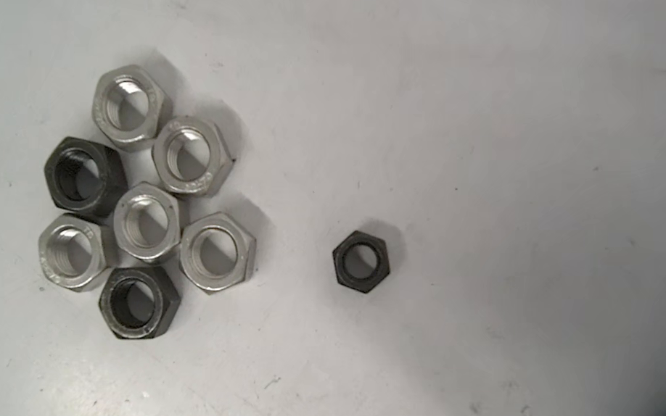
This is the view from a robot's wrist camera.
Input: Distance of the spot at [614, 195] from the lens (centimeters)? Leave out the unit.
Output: 17.0
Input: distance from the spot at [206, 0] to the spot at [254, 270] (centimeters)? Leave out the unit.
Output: 9.0
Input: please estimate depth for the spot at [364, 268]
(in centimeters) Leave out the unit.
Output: 16.8
